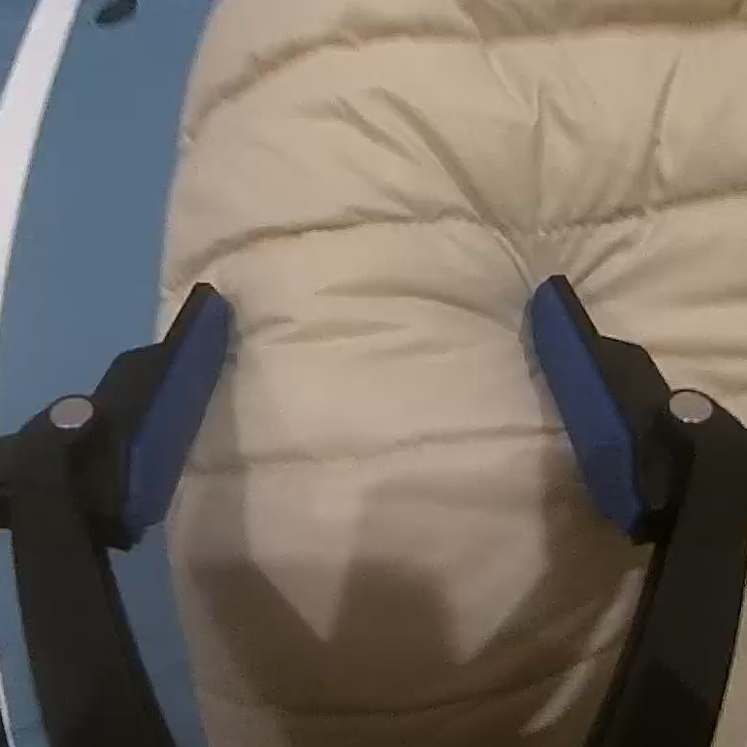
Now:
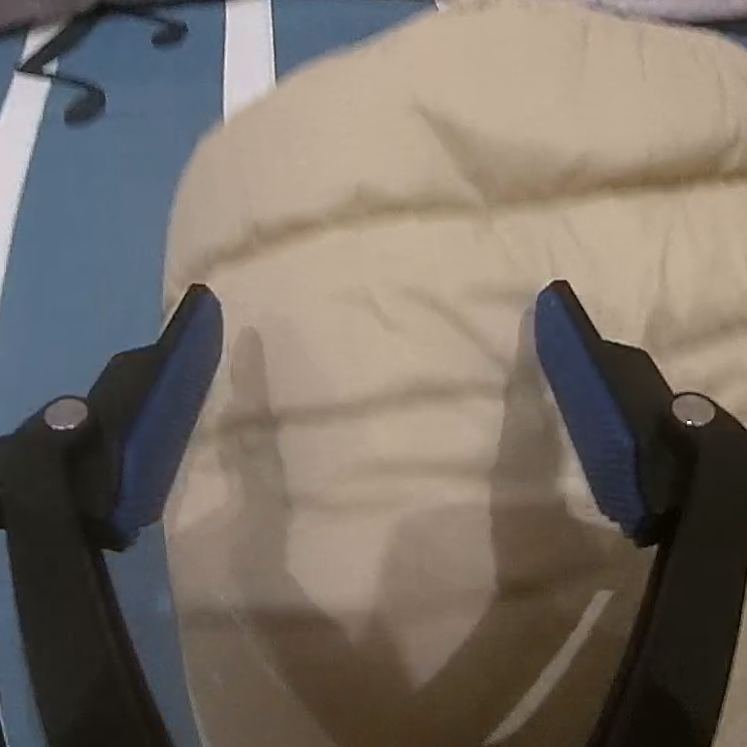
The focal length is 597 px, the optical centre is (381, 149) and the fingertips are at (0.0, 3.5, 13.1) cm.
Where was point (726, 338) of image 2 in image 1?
[734, 199]
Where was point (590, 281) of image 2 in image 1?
[584, 114]
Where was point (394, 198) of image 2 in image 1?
[387, 20]
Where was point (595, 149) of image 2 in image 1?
out of view
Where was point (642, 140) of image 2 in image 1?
out of view
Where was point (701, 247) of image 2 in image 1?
[716, 95]
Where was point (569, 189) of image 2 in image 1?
[569, 20]
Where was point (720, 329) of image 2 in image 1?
[726, 189]
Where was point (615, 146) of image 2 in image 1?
out of view
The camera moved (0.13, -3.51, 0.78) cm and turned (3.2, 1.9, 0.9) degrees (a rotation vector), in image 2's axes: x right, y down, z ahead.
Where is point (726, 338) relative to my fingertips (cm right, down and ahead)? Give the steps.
In image 1: (734, 199)
Lens distortion: too large to triangulate
Depth by eye ≈ 12.7 cm
Right of the camera ≈ 8.7 cm
Down from the camera ≈ 4.8 cm
Offset = (right, down, depth) - fingertips = (8.7, 4.8, 12.7) - (0.0, 3.5, 13.1) = (8.7, 1.3, -0.4) cm
If I closed now, would that point be between the fingertips? no
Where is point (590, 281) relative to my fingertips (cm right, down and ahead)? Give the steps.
In image 1: (584, 114)
Lens distortion: too large to triangulate
Depth by eye ≈ 12.6 cm
Right of the camera ≈ 4.7 cm
Down from the camera ≈ 3.0 cm
Offset = (right, down, depth) - fingertips = (4.7, 3.0, 12.6) - (0.0, 3.5, 13.1) = (4.7, -0.5, -0.5) cm
If I closed now, would that point be between the fingertips? maybe
